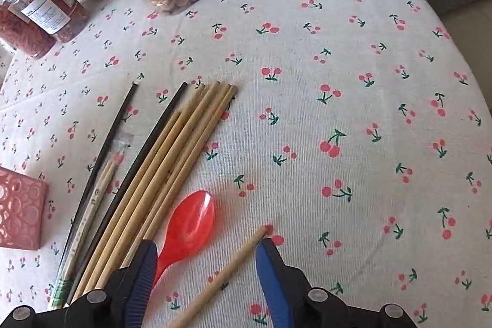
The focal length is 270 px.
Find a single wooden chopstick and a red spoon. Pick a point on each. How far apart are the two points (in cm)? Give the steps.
Single wooden chopstick: at (193, 306), depth ≈ 15.2 cm
Red spoon: at (187, 228), depth ≈ 16.4 cm
Offset in the image plane ≈ 4.9 cm
Depth offset = 16.4 - 15.2 = 1.2 cm
Straight-line distance = √(offset in the image plane² + depth offset²) = √(4.9² + 1.2²) = 5.0 cm
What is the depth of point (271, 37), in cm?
18.6
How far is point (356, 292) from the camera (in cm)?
12.3
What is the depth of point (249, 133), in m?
0.173
